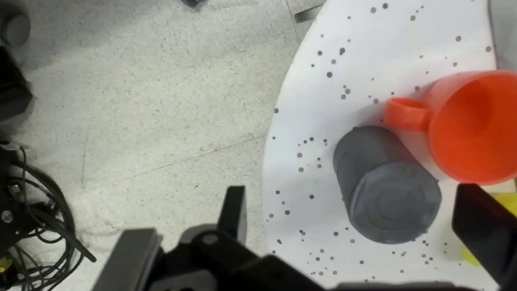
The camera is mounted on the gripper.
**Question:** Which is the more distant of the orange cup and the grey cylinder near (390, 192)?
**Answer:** orange cup

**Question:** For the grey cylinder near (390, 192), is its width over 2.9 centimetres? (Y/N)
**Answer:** Y

